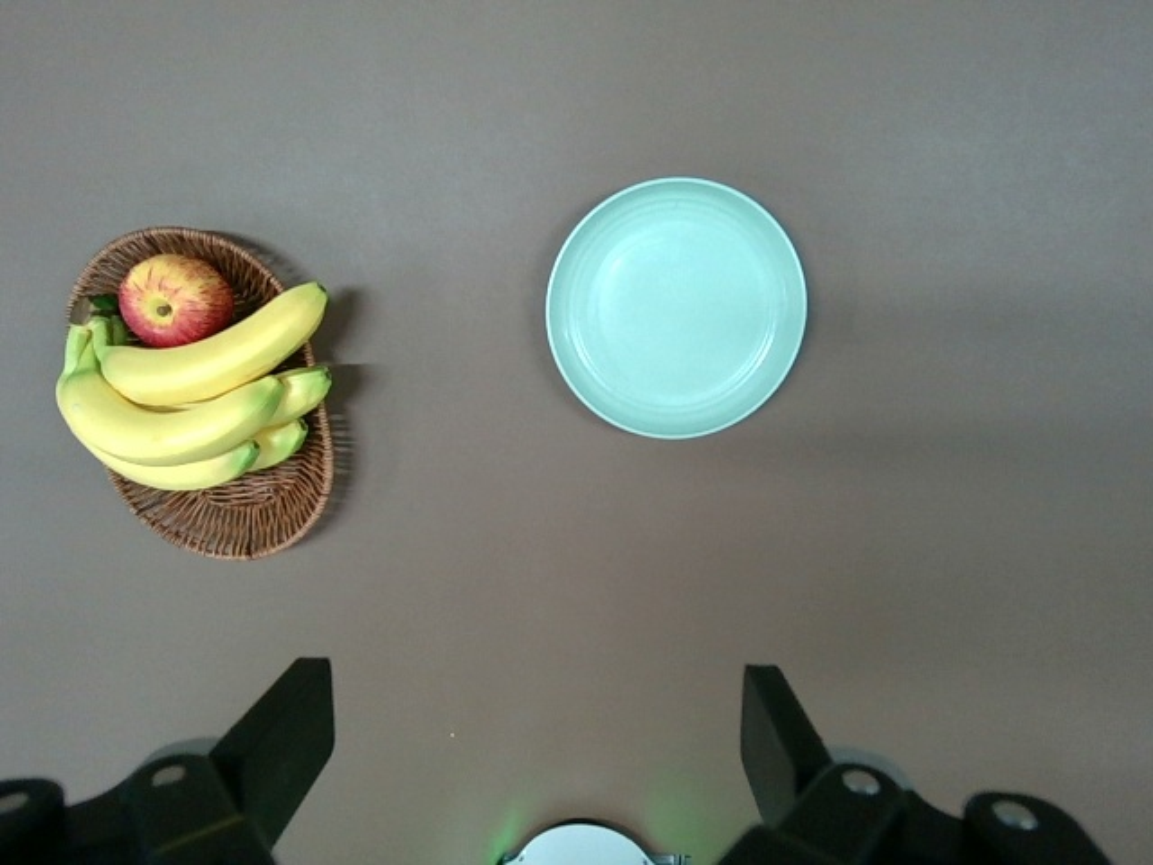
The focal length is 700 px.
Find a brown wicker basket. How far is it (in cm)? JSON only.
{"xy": [249, 518], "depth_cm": 61.6}
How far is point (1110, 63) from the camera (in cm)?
49.5
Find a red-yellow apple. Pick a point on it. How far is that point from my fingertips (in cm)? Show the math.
Where the fingertips would meet: at (538, 704), depth ≈ 16.4 cm
Red-yellow apple: at (173, 298), depth ≈ 50.7 cm
Ahead = object depth − fingertip depth = 50.7 − 16.4 = 34.3 cm
Right of the fingertips ≈ -28.8 cm
Down from the fingertips ≈ -16.6 cm
Distance = √(ahead² + right² + down²) = √(34.3² + (-28.8)² + (-16.6)²) = 47.8 cm
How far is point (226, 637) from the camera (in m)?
0.666
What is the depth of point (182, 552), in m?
0.644
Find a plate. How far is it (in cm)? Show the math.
Location: (674, 307)
Edge pixels: (546, 307), (806, 307)
Span in the image = 806 − 546 = 260 px
Physical span ≈ 19.8 cm
Depth = focal length × physical span ÷ span in the image = 700 × 19.8 ÷ 260 = 53.3 cm
